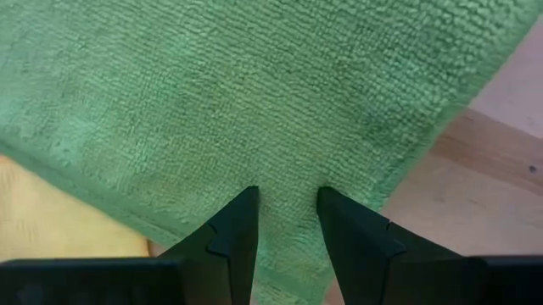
Does the hand's line of travel pass the green towel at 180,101 at a distance of 2 centimeters or less? (Y/N) N
how far forward along the approach axis is the green towel relative to the finger tips ~1.4 centimeters
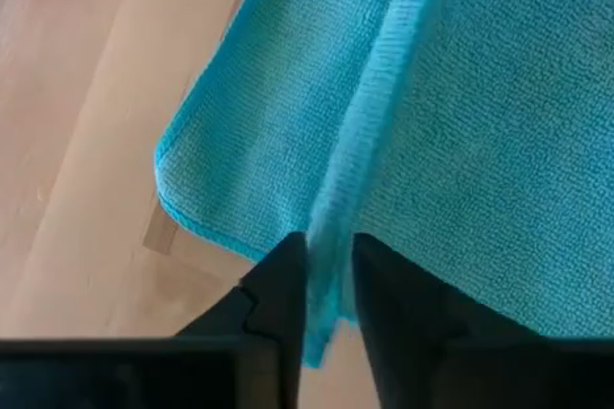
how far forward along the approach axis is the blue towel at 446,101 relative to the finger tips ~4.8 centimeters
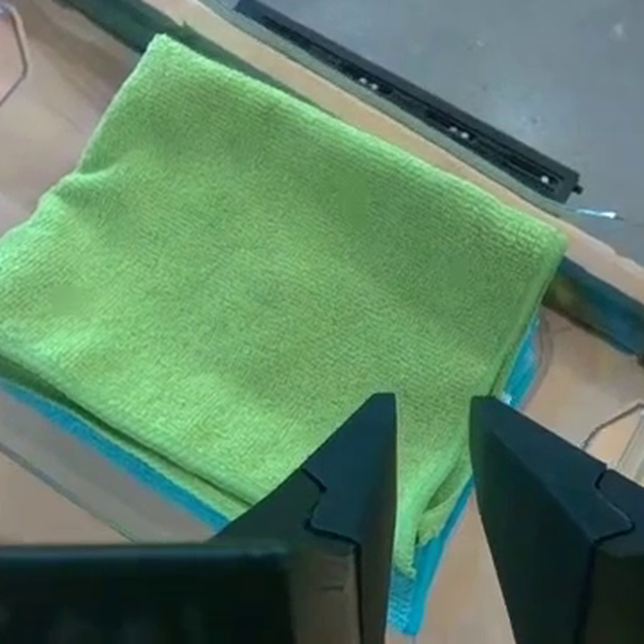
how far forward along the approach axis is the green towel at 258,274 relative to the finger tips ~12.7 centimeters
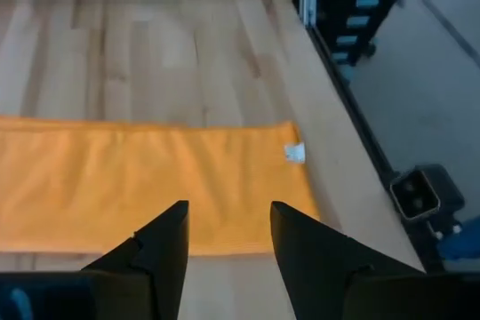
how far forward along the approach axis is the yellow towel at 36,187 relative to the finger tips ~17.1 centimeters
